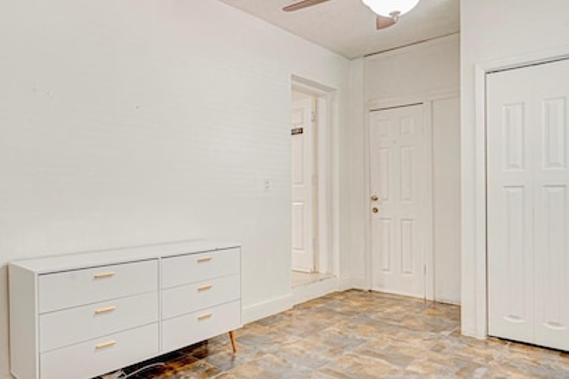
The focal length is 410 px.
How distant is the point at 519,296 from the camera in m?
3.09

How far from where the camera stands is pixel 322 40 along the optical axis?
418 centimetres

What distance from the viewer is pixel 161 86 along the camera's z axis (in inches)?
111

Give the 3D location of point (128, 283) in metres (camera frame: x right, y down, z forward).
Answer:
(-0.85, 0.51, 2.18)

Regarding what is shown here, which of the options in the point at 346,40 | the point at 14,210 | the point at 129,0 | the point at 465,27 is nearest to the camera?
the point at 14,210

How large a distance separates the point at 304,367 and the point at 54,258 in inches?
63.5

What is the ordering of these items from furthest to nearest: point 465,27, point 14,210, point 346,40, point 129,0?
1. point 346,40
2. point 465,27
3. point 129,0
4. point 14,210

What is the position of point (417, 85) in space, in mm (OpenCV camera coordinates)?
(1358, -1080, 4400)

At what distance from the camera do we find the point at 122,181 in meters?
2.57

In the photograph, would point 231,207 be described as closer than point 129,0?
No

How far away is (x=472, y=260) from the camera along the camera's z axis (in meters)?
3.26

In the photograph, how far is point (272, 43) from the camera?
375 cm

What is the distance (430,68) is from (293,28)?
149 centimetres

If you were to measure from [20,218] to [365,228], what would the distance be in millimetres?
3493

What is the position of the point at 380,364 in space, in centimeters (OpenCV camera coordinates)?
(60, 110, 267)

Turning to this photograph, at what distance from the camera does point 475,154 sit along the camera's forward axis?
322 cm

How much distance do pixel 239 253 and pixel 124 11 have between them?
177 centimetres

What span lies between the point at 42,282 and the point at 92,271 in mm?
242

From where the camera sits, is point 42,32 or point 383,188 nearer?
point 42,32

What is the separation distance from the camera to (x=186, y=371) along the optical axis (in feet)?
8.31

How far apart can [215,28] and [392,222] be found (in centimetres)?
272

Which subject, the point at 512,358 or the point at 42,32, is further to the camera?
the point at 512,358

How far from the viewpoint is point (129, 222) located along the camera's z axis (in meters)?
2.61
